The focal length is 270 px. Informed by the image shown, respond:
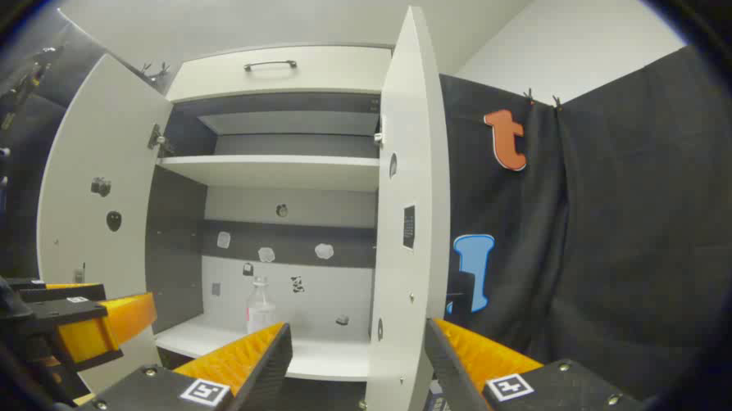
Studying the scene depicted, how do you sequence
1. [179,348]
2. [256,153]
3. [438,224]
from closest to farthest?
1. [438,224]
2. [179,348]
3. [256,153]

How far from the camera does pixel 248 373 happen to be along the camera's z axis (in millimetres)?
81

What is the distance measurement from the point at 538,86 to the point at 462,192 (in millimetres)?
886

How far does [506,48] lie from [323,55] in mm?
1443

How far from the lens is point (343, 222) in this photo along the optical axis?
72.9cm

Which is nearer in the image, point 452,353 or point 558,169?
point 452,353

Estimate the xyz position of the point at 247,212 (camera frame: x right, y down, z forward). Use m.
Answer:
(-0.346, 0.021, 0.711)

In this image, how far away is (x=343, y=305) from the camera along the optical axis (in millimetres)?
690

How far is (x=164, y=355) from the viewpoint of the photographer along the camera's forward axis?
0.392 m

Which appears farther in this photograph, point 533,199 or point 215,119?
point 533,199

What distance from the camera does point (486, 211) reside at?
2.690 feet

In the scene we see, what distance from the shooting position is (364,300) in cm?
69.4

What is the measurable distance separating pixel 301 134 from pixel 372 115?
252 mm

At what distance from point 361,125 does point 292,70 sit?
0.812 feet

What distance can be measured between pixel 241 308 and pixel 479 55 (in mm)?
2215

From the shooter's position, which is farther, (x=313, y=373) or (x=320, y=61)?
(x=320, y=61)

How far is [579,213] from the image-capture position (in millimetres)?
721

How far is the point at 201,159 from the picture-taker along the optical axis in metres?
0.486

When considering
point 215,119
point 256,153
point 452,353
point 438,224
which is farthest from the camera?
point 256,153

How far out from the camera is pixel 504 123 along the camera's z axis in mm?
848

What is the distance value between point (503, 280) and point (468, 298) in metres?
0.149

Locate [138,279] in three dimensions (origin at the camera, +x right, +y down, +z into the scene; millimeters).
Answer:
(-496, 178, 387)

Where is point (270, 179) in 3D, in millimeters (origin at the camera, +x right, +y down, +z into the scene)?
(-239, -76, 626)
